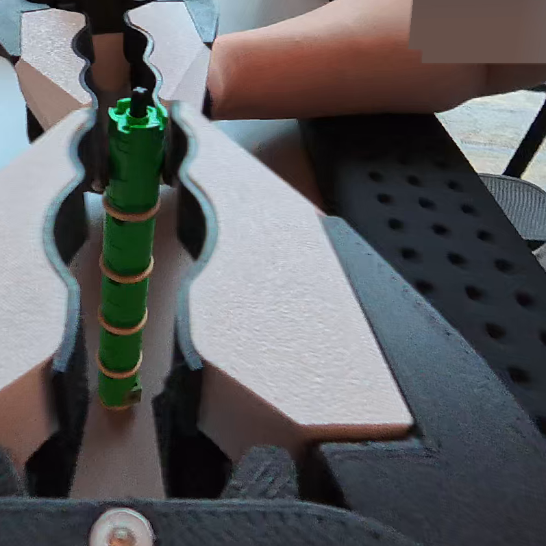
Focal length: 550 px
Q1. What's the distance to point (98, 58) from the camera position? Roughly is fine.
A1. around 22 centimeters

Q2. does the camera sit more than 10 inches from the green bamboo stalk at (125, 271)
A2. no

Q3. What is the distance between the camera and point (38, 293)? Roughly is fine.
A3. around 8 centimeters

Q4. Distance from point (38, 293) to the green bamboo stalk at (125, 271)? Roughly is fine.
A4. around 9 centimeters

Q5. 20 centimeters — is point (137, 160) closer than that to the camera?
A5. yes

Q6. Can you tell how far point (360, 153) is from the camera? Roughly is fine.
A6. around 36 centimeters

